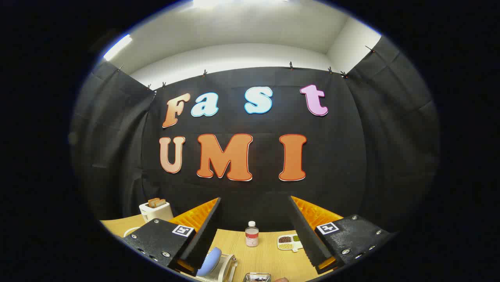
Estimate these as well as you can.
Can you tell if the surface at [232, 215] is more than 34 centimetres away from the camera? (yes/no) Yes.
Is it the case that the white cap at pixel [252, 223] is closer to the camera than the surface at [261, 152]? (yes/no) Yes.
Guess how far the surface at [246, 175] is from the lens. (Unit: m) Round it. 0.71 metres.
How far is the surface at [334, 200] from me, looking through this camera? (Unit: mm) 616 millimetres.
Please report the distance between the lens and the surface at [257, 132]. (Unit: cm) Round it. 75 centimetres.
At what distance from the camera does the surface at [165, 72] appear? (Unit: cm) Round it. 100 centimetres.
